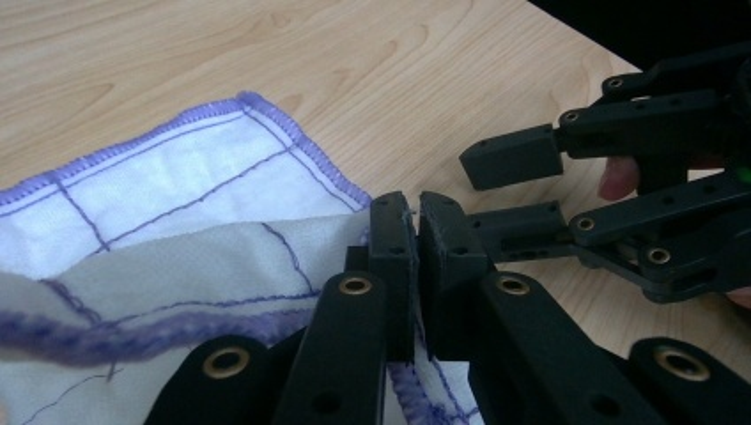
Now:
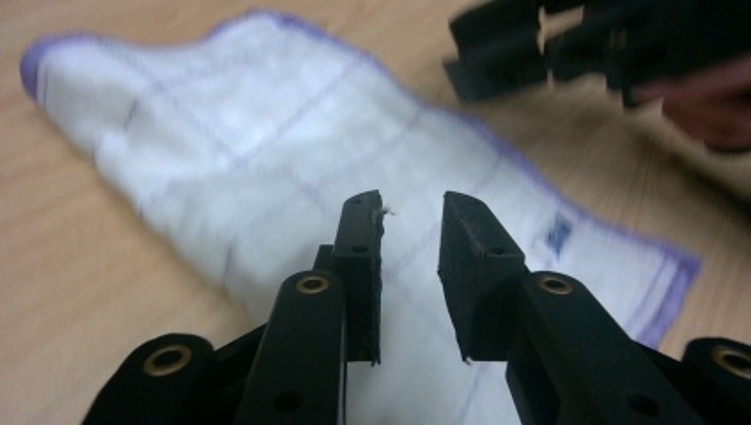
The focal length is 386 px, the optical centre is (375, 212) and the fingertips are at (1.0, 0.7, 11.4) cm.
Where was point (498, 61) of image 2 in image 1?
[518, 240]
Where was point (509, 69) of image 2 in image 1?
[529, 251]
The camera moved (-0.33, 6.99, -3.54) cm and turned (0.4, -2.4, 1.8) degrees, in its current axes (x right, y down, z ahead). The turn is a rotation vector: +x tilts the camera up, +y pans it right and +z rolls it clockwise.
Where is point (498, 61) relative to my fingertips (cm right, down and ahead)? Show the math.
In image 1: (518, 240)
Lens distortion: small
With the camera's turn undone = (518, 240) rotated by (-0.4, 2.4, -1.8) degrees = (538, 238)
Disparity in y = 238 - 61 = 177 px
Pixels from centre = 238 - 212 = 26 px
Depth = (focal length · move down - pixels from centre · move ahead) / disparity = (386 · 6.99 - 26 · (-3.54)) / 177 = (2698.14 - (-92.04)) / 177 = 2790.18 / 177 = 15.8 cm
Right of the camera = (x - centre x) · depth / focal length = (498 - 375) · 15.8 / 386 = 5.0 cm
Down from the camera = (y - centre y) · depth / focal length = (61 - 212) · 15.8 / 386 = -6.2 cm
From the fingertips = (right, down, depth) - fingertips = (5.0, -6.2, 15.8) - (1.0, 0.7, 11.4) = (4.0, -6.9, 4.4) cm
Is that point where the fingertips would close? no
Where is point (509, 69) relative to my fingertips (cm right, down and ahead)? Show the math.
In image 1: (529, 251)
Lens distortion: small
With the camera's turn undone = (529, 251) rotated by (-0.4, 2.4, -1.8) degrees = (549, 249)
Disparity in y = 249 - 69 = 180 px
Pixels from centre = 249 - 212 = 37 px
Depth = (focal length · move down - pixels from centre · move ahead) / disparity = (386 · 6.99 - 37 · (-3.54)) / 180 = (2698.14 - (-130.98)) / 180 = 2829.12 / 180 = 15.7 cm
Right of the camera = (x - centre x) · depth / focal length = (509 - 375) · 15.7 / 386 = 5.5 cm
Down from the camera = (y - centre y) · depth / focal length = (69 - 212) · 15.7 / 386 = -5.8 cm
From the fingertips = (right, down, depth) - fingertips = (5.5, -5.8, 15.7) - (1.0, 0.7, 11.4) = (4.5, -6.5, 4.3) cm
Is that point where the fingertips would close? no
